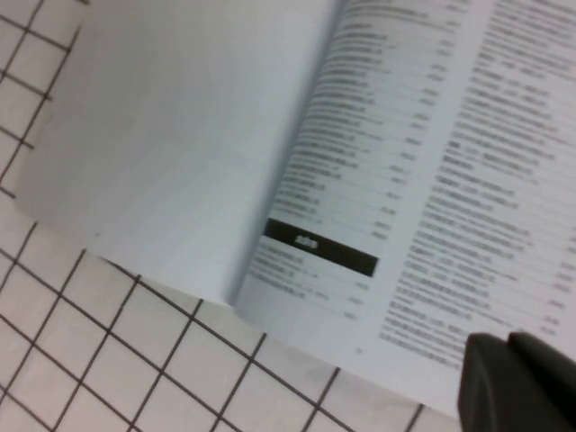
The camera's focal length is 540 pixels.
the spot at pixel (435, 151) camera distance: 324 mm
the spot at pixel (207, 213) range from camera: 362 mm
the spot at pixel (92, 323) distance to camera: 375 mm
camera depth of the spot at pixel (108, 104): 392 mm
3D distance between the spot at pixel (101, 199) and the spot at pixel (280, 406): 183 mm
